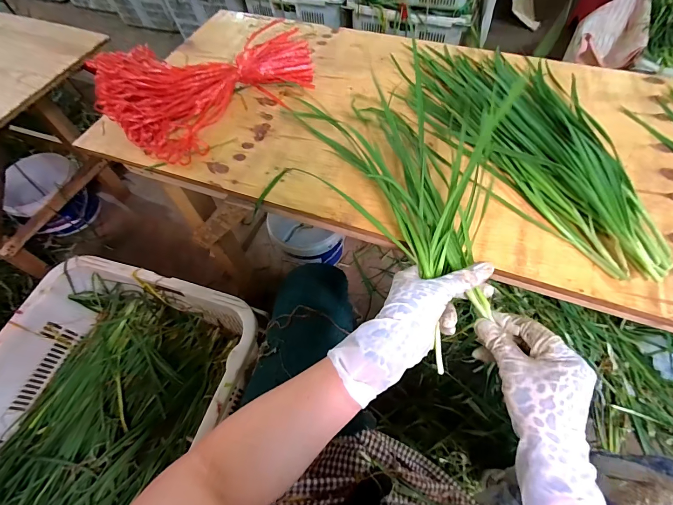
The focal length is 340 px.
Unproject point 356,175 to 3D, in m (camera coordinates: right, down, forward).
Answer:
(0.028, -0.108, 0.472)

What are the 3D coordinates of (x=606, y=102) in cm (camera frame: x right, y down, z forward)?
(42.5, -23.6, 53.1)

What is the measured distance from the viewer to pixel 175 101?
1.776ft

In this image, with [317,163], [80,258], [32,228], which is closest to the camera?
[317,163]

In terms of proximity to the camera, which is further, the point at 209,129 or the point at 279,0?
the point at 279,0

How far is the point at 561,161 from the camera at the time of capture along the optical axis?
44.1 cm

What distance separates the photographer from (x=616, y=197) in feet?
1.304

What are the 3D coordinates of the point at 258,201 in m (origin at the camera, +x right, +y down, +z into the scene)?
(-0.107, -0.070, 0.465)

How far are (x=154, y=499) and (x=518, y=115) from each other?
24.36 inches

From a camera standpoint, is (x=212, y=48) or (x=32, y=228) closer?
(x=212, y=48)

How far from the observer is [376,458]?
0.467 m

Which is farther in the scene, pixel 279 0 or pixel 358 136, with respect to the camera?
pixel 279 0

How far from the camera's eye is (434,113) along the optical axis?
52.8cm

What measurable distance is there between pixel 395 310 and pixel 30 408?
2.753ft

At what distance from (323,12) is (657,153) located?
141.8cm

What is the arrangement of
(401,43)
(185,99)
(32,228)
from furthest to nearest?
(32,228)
(401,43)
(185,99)

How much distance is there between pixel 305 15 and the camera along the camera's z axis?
1472mm

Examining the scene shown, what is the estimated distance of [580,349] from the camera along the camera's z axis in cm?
86.2

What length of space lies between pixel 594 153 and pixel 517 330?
0.281 metres

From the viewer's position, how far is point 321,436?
31.0 centimetres

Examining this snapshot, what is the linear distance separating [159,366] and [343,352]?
609mm

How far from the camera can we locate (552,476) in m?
0.253

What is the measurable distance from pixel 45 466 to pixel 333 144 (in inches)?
30.93
